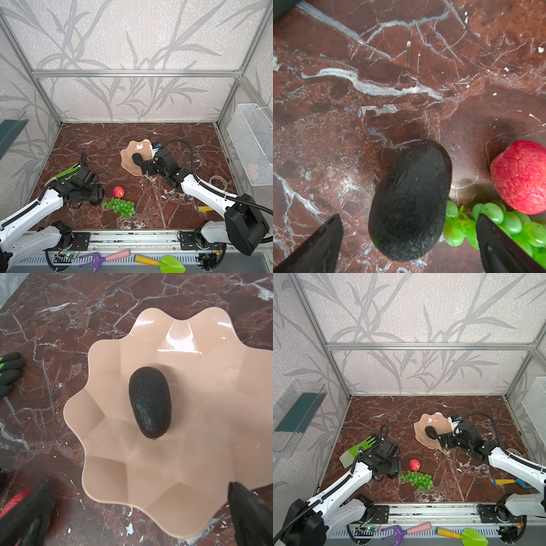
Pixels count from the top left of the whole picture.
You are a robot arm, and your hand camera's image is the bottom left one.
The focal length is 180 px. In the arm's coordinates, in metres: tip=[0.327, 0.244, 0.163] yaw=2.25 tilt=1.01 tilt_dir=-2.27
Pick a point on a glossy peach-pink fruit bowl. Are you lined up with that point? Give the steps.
Glossy peach-pink fruit bowl: at (234, 380)
Going straight down, the gripper lands at: (167, 492)
Error right in the image ≈ 0.095 m
Error up in the image ≈ 0.114 m
Image right, in the arm's axes = (cos(yaw), sin(yaw)) = (cos(2.25), sin(2.25)) = (-0.628, 0.778)
Image up, in the arm's axes = (-sin(yaw), cos(yaw)) = (-0.778, -0.628)
Move = error right × image right + error up × image up = 0.095 × (-0.628, 0.778) + 0.114 × (-0.778, -0.628) = (-0.148, 0.002) m
Target = tip + move = (0.327, 0.244) + (-0.148, 0.002) = (0.179, 0.246) m
Distance to move = √((-0.148)² + 0.002²) = 0.148 m
Lined up (within 0.02 m)? 0.148 ≥ 0.02, so no
